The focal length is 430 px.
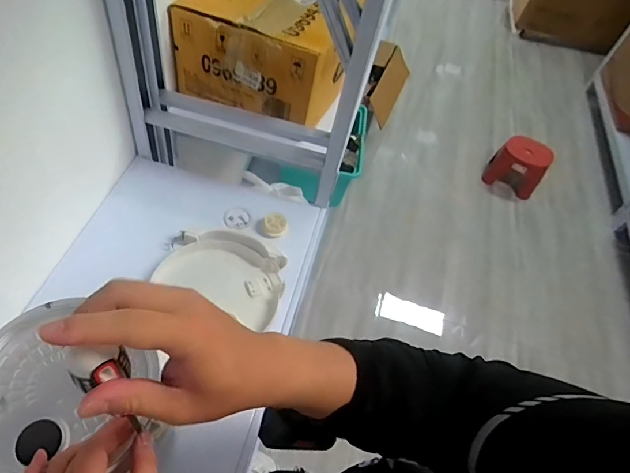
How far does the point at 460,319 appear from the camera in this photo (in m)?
2.108

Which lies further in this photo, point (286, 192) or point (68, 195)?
point (286, 192)

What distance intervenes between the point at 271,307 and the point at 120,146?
1.429 ft

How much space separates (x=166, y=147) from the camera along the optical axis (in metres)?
0.934

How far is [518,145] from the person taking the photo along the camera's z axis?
2.403 meters

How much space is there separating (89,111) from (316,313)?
4.287ft

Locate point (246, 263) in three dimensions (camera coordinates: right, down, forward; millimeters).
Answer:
(-123, 48, 745)

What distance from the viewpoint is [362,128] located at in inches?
79.90

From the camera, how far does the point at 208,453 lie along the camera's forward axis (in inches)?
22.49

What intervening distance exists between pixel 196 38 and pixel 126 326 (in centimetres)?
81.0

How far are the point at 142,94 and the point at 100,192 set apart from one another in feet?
0.661

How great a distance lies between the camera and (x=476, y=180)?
9.136 ft

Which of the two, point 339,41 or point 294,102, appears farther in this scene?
point 294,102

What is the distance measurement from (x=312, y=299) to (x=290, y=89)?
1096 mm

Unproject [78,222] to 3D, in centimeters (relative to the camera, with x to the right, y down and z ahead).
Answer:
(-42.8, -2.5, 73.1)

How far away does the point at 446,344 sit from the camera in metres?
2.082

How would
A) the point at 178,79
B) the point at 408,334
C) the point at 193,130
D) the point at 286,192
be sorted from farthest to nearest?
the point at 408,334
the point at 286,192
the point at 178,79
the point at 193,130

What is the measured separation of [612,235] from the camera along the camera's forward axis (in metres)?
2.289

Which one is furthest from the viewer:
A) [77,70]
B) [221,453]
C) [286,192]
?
[286,192]

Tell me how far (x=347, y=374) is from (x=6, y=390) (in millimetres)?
335

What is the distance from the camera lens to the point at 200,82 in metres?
0.957

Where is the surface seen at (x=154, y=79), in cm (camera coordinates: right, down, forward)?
(-31.0, -30.0, 80.4)

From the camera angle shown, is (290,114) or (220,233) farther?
(290,114)
